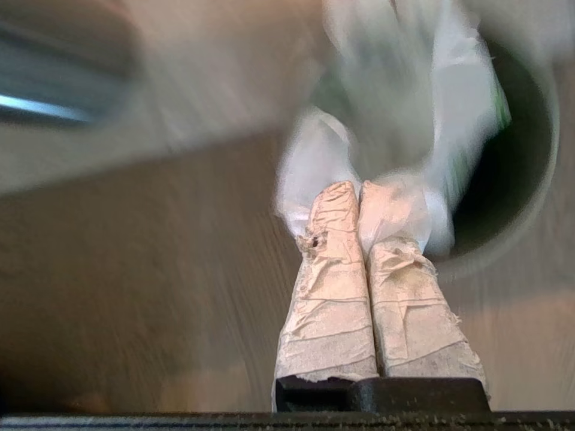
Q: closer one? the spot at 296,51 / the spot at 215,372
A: the spot at 296,51
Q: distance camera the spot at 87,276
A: 66.8 cm
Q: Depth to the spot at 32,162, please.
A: 64.9 cm
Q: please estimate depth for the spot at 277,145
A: 61.3 cm
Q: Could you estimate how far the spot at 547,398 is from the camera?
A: 68.3 cm
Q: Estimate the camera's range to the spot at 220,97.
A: 61.1 cm
